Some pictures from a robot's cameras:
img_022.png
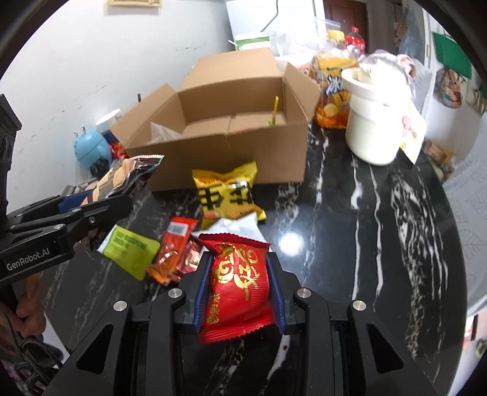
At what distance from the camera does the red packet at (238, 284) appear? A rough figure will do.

0.09 meters

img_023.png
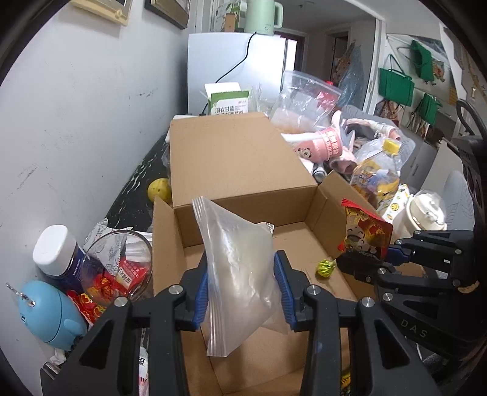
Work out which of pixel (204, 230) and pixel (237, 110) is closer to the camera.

pixel (204, 230)

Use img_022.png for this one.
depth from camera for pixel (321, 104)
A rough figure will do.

0.28 meters

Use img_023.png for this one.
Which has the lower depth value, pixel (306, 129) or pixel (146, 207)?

pixel (146, 207)

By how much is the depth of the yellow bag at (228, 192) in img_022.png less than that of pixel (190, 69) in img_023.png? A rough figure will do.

0.48 meters

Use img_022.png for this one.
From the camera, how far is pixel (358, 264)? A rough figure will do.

0.16 meters

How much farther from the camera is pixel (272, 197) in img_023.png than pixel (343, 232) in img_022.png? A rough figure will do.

0.10 meters

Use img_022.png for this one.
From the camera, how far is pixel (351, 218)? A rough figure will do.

0.19 meters

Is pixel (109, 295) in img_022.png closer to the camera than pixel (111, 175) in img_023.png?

yes

